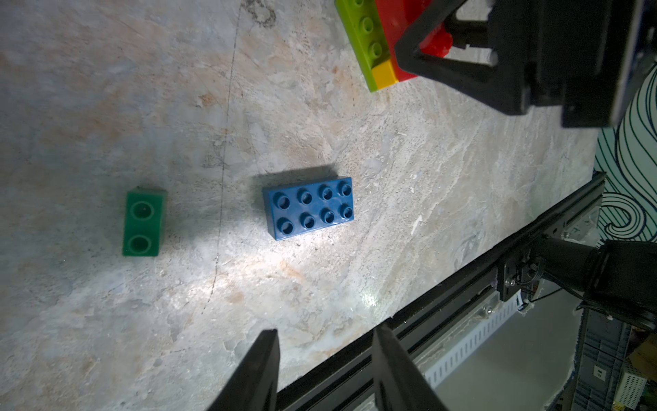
gripper right or left of the lime green brick @ [359, 14]? Answer: Left
How should the blue brick @ [311, 206] be displaced, using the camera's left/right, up/down and forward/back directions, so that it sits where the lime green brick @ [359, 14] is? [m] Roughly is fine. Answer: Right by 0.03 m / up by 0.13 m / forward by 0.00 m
Which horizontal direction does the dark green brick @ [144, 201] take toward the blue brick @ [311, 206] in this image, right or left? Answer: Right
Should the dark green brick @ [144, 201] go down or up in the frame in order to reach the lime green brick @ [359, 14]? Answer: Up
